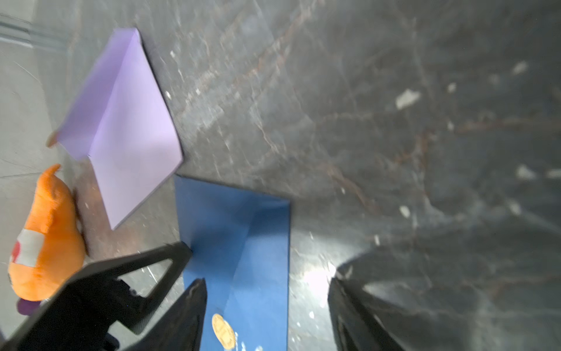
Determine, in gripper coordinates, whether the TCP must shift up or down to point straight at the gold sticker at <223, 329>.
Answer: down
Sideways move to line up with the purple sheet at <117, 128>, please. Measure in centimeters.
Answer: 16.6 to the left
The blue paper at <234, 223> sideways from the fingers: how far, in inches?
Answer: 1.0 to the left
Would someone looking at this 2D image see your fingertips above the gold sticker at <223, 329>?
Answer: yes
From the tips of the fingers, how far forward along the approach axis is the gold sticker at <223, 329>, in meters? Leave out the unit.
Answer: 0.027
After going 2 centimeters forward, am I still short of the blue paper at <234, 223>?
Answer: yes
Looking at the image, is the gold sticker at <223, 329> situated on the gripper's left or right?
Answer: left
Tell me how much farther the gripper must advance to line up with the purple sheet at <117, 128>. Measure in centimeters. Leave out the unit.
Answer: 14.7
